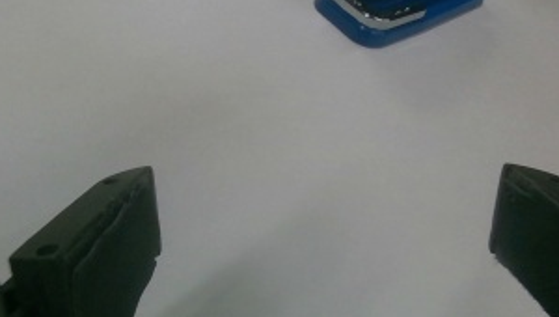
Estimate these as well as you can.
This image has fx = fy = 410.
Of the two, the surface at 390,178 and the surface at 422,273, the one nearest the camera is the surface at 422,273.
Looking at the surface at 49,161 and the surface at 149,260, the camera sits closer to the surface at 149,260.
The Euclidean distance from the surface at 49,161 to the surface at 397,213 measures 14.3 cm.
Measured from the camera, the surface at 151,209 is 9.0 cm away.
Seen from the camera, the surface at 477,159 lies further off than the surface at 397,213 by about 2.8 cm.
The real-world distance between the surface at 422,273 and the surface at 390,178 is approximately 4.5 cm.
